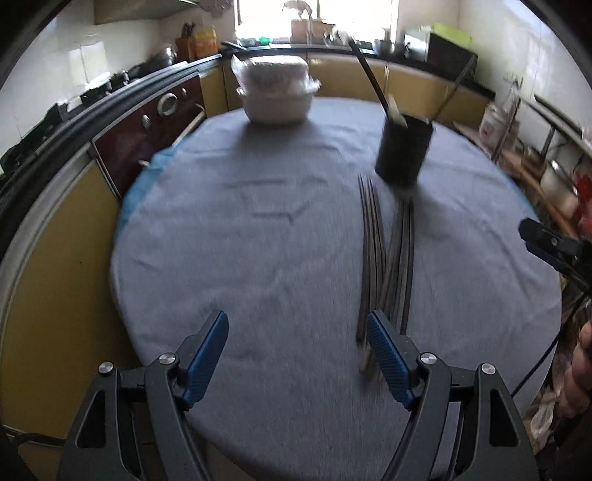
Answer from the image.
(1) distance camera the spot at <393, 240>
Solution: 24.7 centimetres.
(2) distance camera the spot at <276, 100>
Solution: 36.6 centimetres.
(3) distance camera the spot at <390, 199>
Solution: 29.1 centimetres.
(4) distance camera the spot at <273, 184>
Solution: 30.7 centimetres.
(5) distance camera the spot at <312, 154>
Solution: 35.8 centimetres.
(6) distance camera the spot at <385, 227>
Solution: 26.0 centimetres.
